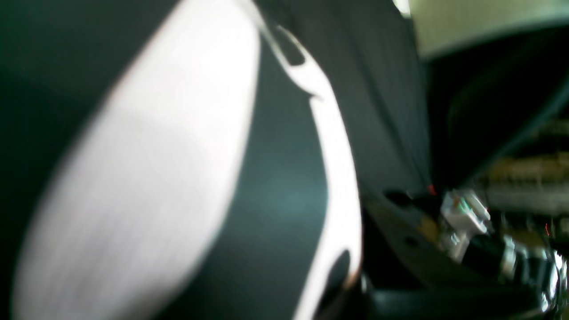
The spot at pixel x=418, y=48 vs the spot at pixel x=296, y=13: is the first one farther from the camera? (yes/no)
yes
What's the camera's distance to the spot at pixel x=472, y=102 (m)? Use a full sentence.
The spot at pixel x=472, y=102 lies at roughly 0.551 m from the camera.
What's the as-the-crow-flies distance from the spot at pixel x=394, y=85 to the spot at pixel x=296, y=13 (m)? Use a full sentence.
The distance separating the spot at pixel x=394, y=85 and the spot at pixel x=296, y=13 is roughly 0.241 m.
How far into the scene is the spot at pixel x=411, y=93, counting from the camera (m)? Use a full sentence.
The distance from the camera to the spot at pixel x=411, y=93 comes out to 0.503 m.
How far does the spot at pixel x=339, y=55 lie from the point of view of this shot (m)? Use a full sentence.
The camera sees the spot at pixel x=339, y=55 at a depth of 0.384 m.
